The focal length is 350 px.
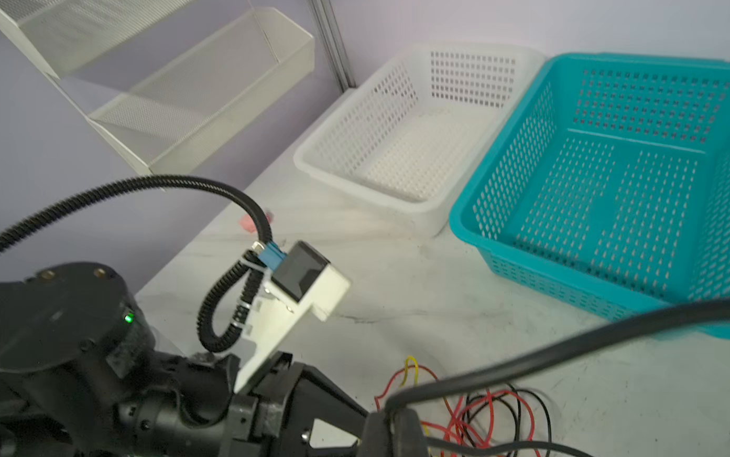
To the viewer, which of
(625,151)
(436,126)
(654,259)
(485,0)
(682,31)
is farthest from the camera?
(436,126)

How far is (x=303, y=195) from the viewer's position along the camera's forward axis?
0.647 metres

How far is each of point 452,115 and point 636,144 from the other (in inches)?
11.70

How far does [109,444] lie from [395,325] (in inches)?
11.48

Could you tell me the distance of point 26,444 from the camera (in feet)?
0.687

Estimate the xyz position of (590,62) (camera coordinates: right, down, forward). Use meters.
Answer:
(0.321, -0.220, 0.476)

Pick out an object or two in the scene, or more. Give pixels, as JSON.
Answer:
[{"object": "black cable", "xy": [603, 333]}]

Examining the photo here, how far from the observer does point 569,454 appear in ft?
1.010

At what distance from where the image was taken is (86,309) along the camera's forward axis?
17.7cm

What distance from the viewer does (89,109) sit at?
0.535m

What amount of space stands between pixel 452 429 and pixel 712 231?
0.337m

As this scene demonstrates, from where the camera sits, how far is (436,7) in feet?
1.999

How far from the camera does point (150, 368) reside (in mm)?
217

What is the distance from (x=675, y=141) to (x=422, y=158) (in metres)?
0.359

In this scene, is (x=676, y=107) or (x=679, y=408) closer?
(x=679, y=408)

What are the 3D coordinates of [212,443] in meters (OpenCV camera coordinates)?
(-0.087, 0.116, 0.211)

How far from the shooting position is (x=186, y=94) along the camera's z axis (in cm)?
60.4

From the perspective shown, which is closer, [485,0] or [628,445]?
[628,445]
